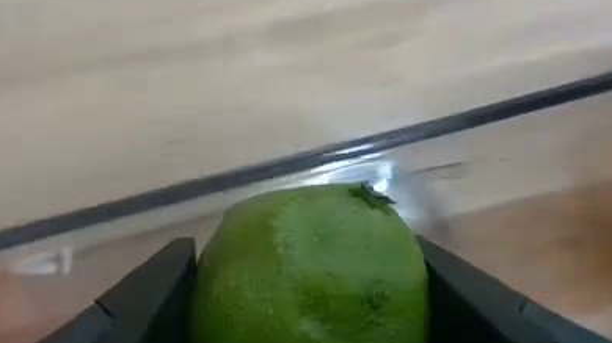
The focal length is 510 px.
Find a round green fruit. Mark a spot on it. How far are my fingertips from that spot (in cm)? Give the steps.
Where the fingertips would meet: at (298, 266), depth ≈ 11.0 cm
Round green fruit: at (306, 317), depth ≈ 7.8 cm
Forward = object depth - fingertip depth = 7.8 - 11.0 = -3.2 cm
Right of the fingertips ≈ -0.2 cm
Down from the fingertips ≈ 0.3 cm
Straight-line distance = √(forward² + right² + down²) = √((-3.2)² + (-0.2)² + 0.3²) = 3.2 cm
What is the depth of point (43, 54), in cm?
14.2
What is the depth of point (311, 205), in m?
0.09
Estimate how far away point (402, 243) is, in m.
0.09
